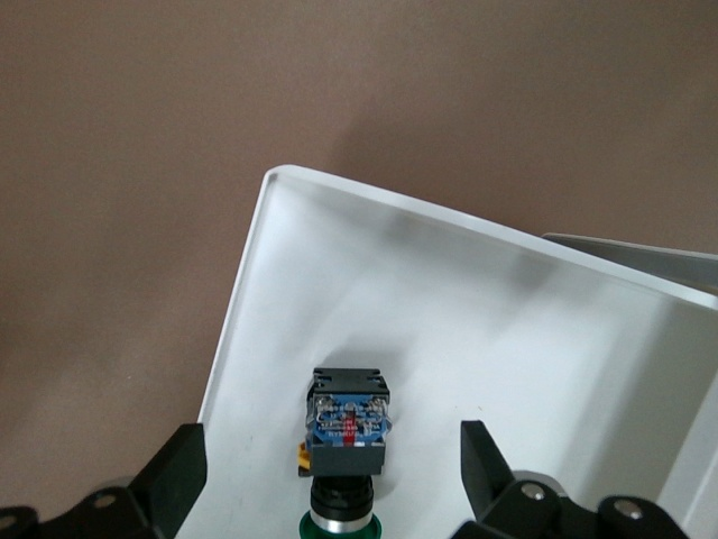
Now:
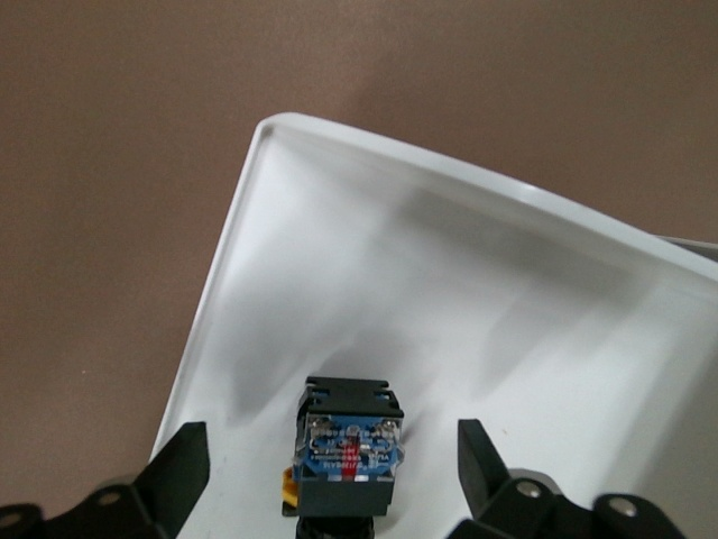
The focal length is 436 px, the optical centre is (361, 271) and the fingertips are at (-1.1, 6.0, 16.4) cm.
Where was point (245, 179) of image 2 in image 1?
[257, 216]
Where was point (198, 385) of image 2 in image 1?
[227, 381]
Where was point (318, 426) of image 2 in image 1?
[323, 404]
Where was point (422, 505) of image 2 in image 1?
[410, 465]
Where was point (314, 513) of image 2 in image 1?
[324, 473]
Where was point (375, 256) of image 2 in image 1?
[365, 268]
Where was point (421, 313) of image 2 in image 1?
[406, 313]
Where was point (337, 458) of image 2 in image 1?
[338, 428]
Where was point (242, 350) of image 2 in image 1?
[261, 349]
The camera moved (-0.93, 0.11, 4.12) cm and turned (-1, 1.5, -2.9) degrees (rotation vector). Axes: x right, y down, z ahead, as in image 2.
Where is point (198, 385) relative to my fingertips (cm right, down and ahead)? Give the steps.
Match in image 1: (227, 381)
Lens distortion: small
Without the rotation = (227, 381) rotated by (1, -1.5, 2.9) degrees = (210, 367)
Parallax in y = 367 - 385 = -18 px
Pixels from centre = 367 - 271 = 96 px
Depth = (focal length × move down - pixels from centre × move ahead) / parallax = (436 × 0.11 - 96 × 4.12) / (-18) = (47.96 - 395.52) / (-18) = -347.56 / (-18) = 19.3 cm
Right of the camera = (x - centre x) × depth / focal length = (198 - 361) × 19.3 / 436 = -7.2 cm
Down from the camera = (y - centre y) × depth / focal length = (385 - 271) × 19.3 / 436 = 5.0 cm
From the fingertips = (right, down, depth) - fingertips = (-7.2, 5.0, 19.3) - (-1.1, 6.0, 16.4) = (-6.1, -1.0, 2.9) cm
Is that point where the fingertips would close? no
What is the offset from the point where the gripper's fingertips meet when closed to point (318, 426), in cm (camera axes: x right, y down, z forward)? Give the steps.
Match in image 1: (323, 404)
Lens distortion: small
Without the rotation = (323, 404) rotated by (1, -1.5, 2.9) degrees = (305, 394)
Parallax in y = 394 - 426 = -32 px
Pixels from centre = 394 - 271 = 123 px
Depth = (focal length × move down - pixels from centre × move ahead) / parallax = (436 × 0.11 - 123 × 4.12) / (-32) = (47.96 - 506.76) / (-32) = -458.8 / (-32) = 14.3 cm
Right of the camera = (x - centre x) × depth / focal length = (318 - 361) × 14.3 / 436 = -1.4 cm
Down from the camera = (y - centre y) × depth / focal length = (426 - 271) × 14.3 / 436 = 5.1 cm
From the fingertips = (right, down, depth) - fingertips = (-1.4, 5.1, 14.3) - (-1.1, 6.0, 16.4) = (-0.3, -0.9, -2.1) cm
Is that point where the fingertips would close? maybe
